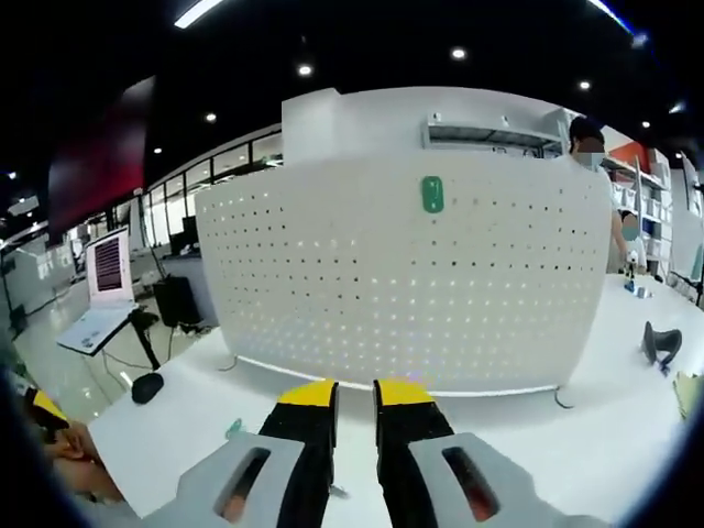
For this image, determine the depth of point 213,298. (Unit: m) Estimated at 0.422 meters.
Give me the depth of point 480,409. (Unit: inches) I'd estimate 11.2 inches.
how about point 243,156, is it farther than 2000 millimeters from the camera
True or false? true
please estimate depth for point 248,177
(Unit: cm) 31.4 centimeters.
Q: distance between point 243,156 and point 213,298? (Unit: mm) ~4015 millimeters
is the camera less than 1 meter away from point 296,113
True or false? false
